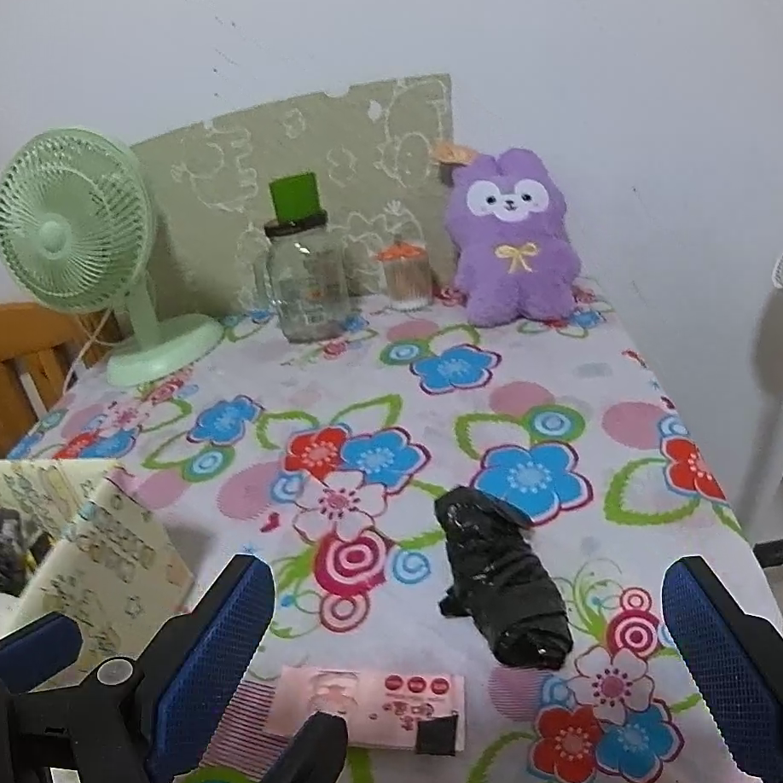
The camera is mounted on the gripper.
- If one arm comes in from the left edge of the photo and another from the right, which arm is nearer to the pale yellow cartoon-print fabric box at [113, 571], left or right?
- Left
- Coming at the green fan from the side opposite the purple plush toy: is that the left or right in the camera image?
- Left
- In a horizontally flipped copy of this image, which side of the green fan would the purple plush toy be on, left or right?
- Left
